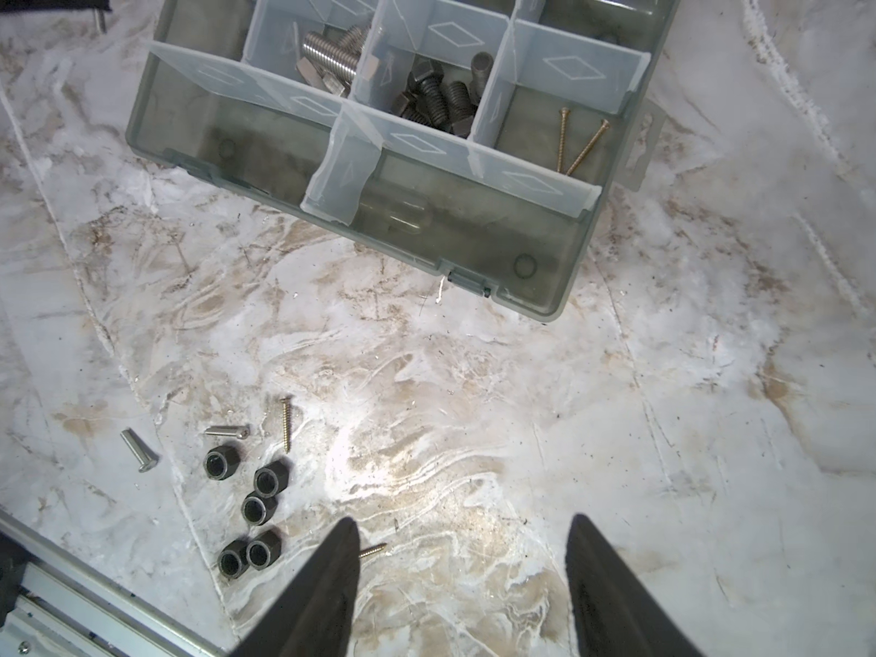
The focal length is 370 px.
The camera sees the separate nut at x=265, y=548 at a depth of 268 millimetres.
Aligning the claw with the brass screw at x=604, y=126 in the gripper frame takes 92 millimetres right and 88 millimetres up.
To be level with the brass screw at x=604, y=126, the gripper must still advance 196 millimetres.
For the fingertips to be even with the silver screw at x=148, y=461, the arm must advance 158 millimetres.
To line the gripper up with the separate nut at x=265, y=548 in its own frame, it must move 168 millimetres down.
